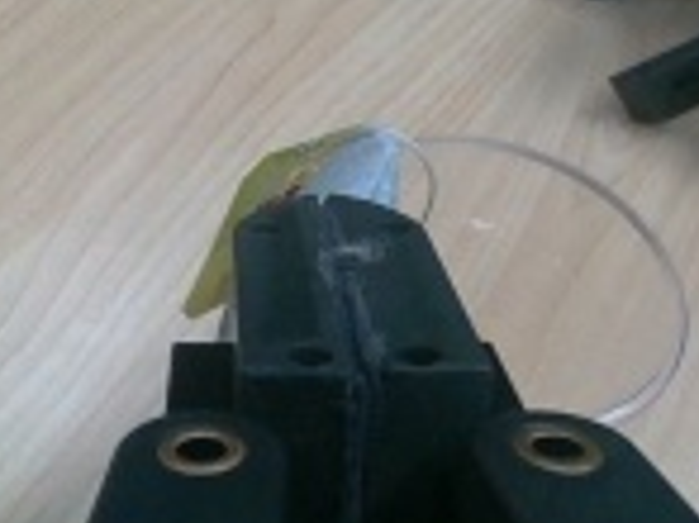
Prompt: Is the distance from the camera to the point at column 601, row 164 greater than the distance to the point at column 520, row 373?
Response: Yes

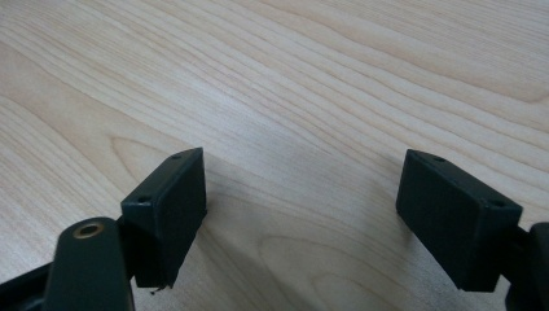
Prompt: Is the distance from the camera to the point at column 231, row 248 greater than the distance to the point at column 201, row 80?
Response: No

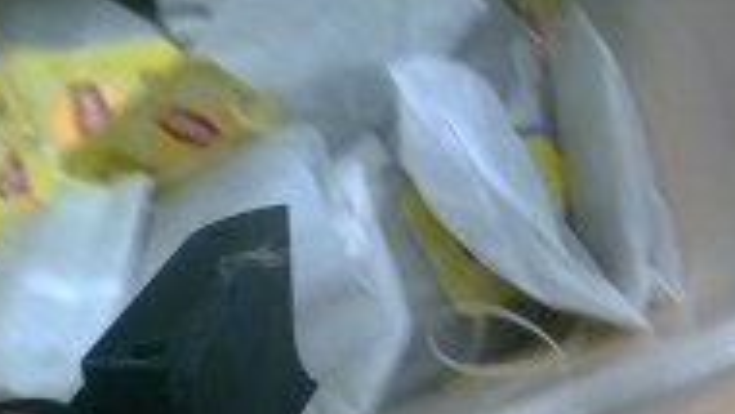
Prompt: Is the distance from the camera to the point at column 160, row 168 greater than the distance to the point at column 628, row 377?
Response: Yes

